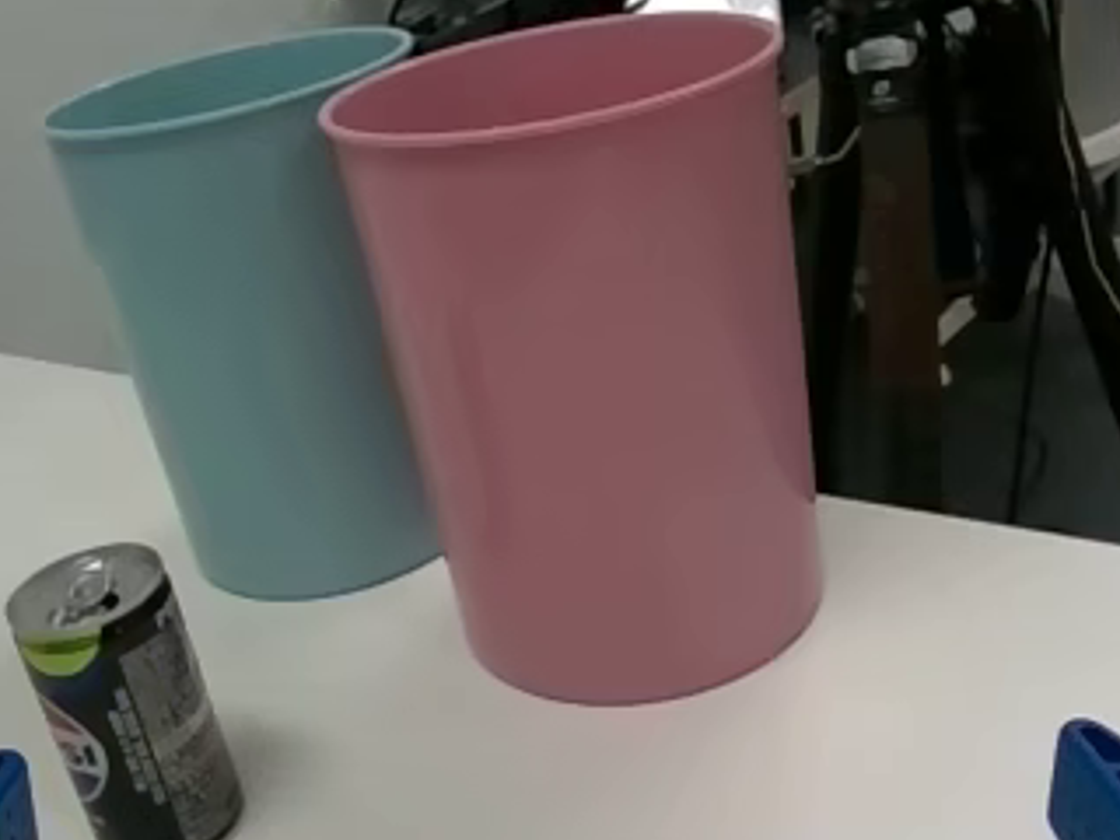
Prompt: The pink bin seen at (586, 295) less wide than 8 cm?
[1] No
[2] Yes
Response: 1

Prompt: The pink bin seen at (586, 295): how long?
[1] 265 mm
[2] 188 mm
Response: 1

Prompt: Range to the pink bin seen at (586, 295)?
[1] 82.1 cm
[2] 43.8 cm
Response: 2

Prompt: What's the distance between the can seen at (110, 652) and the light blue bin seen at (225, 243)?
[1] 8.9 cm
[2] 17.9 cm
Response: 2

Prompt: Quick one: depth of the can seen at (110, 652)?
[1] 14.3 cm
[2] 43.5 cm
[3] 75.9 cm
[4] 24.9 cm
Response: 2

